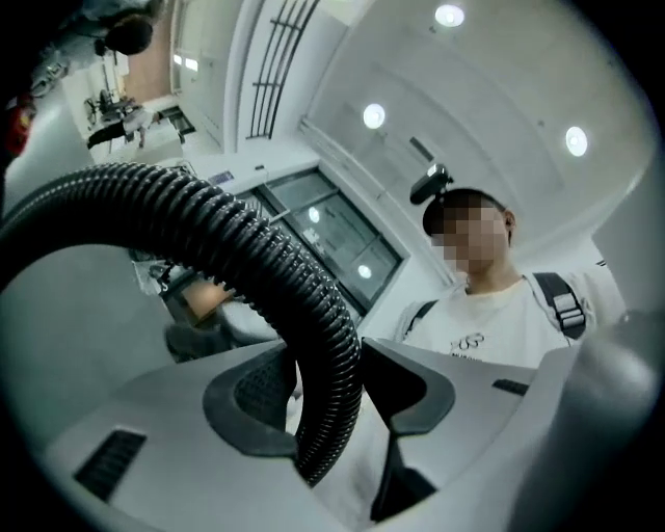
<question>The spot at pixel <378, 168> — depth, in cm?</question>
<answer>~342.9 cm.</answer>
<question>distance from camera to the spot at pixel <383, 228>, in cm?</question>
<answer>~363.5 cm.</answer>
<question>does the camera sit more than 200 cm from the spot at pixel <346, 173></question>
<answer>Yes.</answer>
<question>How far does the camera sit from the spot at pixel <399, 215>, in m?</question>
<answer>~3.498 m.</answer>
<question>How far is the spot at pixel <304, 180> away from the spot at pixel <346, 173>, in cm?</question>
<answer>~106.9 cm.</answer>
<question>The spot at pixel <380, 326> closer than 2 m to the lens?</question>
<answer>No.</answer>
